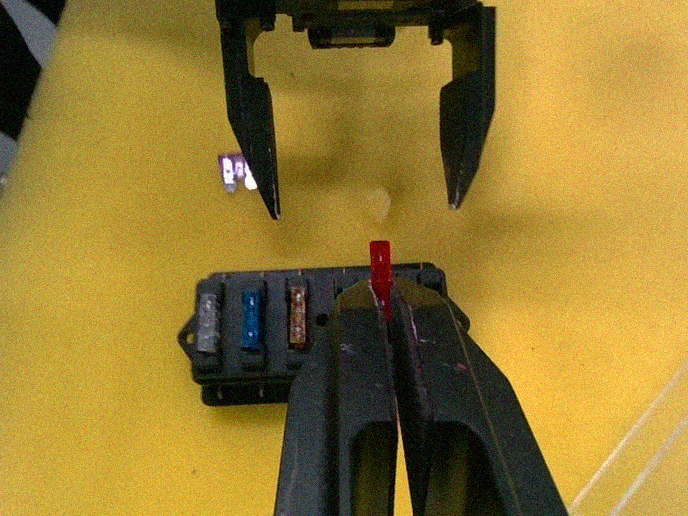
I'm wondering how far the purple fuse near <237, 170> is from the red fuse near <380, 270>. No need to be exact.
Close to 12 cm.
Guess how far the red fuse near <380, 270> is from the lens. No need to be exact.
The camera is 9 cm from the red fuse near <380, 270>.
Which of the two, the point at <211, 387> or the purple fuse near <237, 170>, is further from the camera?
The purple fuse near <237, 170>, I'd say.
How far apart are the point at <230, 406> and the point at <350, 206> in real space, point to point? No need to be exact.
Looks like 10 cm.
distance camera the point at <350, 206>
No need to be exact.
The point at <350, 206> sits about 19 cm away.
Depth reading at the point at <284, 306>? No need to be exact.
I'd say 15 cm.
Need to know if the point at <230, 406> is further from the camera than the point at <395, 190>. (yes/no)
no
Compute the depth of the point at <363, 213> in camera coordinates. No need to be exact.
Looks like 19 cm.
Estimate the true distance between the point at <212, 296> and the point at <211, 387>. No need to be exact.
Around 3 cm, point to point.
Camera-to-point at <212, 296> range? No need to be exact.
Looks like 15 cm.
